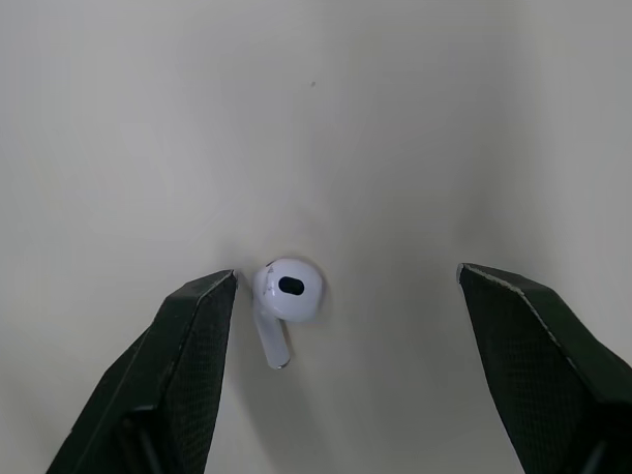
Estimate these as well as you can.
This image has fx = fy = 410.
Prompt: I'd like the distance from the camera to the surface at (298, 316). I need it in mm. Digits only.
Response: 113

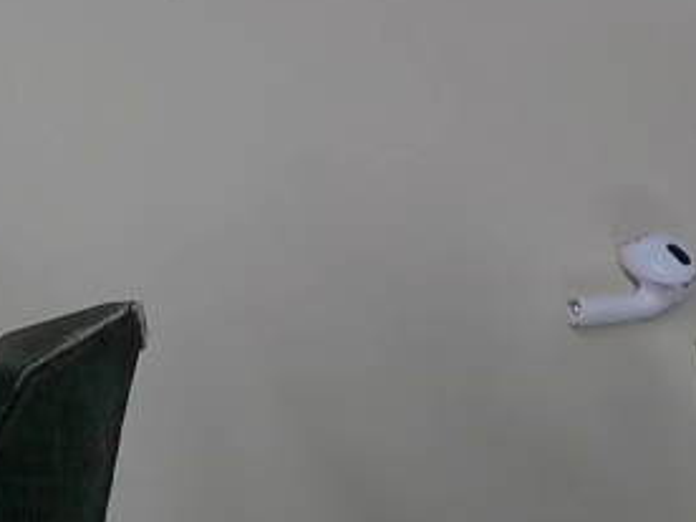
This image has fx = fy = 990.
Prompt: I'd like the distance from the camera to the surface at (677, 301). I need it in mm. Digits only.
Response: 214

